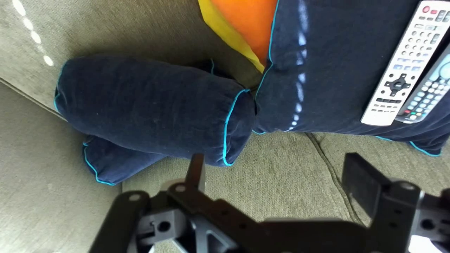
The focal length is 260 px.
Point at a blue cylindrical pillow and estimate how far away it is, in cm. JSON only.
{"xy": [151, 109], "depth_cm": 45.9}
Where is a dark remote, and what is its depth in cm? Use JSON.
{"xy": [430, 88], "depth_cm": 38.9}
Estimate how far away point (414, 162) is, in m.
0.556
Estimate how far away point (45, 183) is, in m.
0.607
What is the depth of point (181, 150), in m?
0.461
